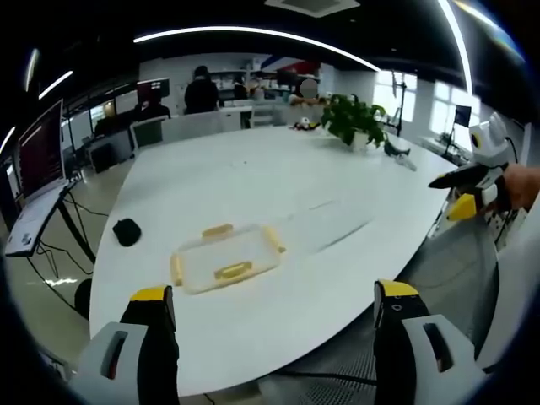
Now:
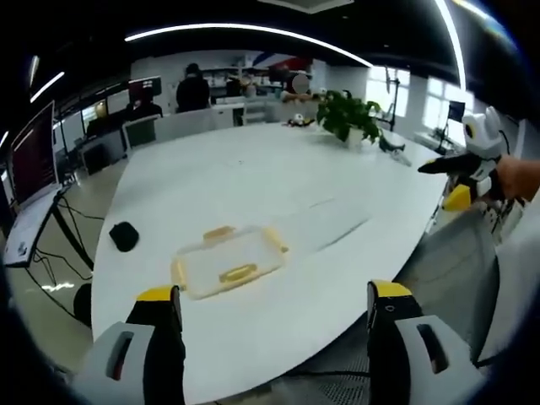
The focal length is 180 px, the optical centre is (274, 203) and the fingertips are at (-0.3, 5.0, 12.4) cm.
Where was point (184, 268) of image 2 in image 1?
[181, 263]
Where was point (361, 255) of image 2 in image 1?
[360, 257]
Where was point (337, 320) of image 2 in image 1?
[333, 320]
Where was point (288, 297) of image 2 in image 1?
[283, 296]
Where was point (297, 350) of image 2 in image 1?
[291, 348]
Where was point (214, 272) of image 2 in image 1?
[211, 269]
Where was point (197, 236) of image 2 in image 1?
[197, 234]
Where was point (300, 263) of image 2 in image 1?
[299, 263]
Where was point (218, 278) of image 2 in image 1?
[214, 275]
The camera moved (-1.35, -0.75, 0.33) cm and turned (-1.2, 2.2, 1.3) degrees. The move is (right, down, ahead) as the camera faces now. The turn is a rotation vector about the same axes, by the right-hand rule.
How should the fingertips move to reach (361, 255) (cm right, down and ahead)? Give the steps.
In image 1: (360, 257)
Lens distortion: too large to triangulate
Estimated depth ≈ 30.7 cm
Right of the camera ≈ 16.8 cm
Down from the camera ≈ 10.1 cm
Offset = (right, down, depth) − fingertips = (16.8, 10.1, 30.7) − (-0.3, 5.0, 12.4) = (17.1, 5.1, 18.3) cm
Between the fingers? no
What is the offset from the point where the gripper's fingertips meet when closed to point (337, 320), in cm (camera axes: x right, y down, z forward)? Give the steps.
In image 1: (333, 320)
Lens distortion: too large to triangulate
Estimated depth ≈ 20.8 cm
Right of the camera ≈ 9.2 cm
Down from the camera ≈ 17.0 cm
Offset = (right, down, depth) − fingertips = (9.2, 17.0, 20.8) − (-0.3, 5.0, 12.4) = (9.5, 12.0, 8.4) cm
Between the fingers? no
